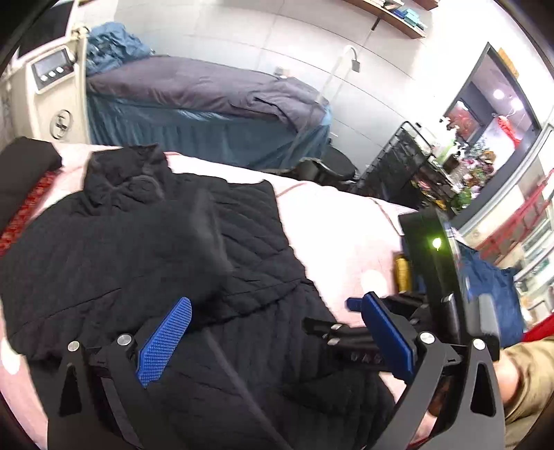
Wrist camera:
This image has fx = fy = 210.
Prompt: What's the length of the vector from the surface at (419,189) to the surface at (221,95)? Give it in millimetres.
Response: Approx. 1053 mm

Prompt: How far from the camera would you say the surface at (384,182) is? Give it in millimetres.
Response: Approx. 1279 mm

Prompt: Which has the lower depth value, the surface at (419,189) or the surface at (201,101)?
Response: The surface at (201,101)

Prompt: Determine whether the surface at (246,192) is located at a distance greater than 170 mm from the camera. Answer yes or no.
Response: Yes

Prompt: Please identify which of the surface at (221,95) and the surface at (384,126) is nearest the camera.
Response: The surface at (221,95)

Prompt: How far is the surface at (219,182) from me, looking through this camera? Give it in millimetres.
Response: Approx. 350 mm

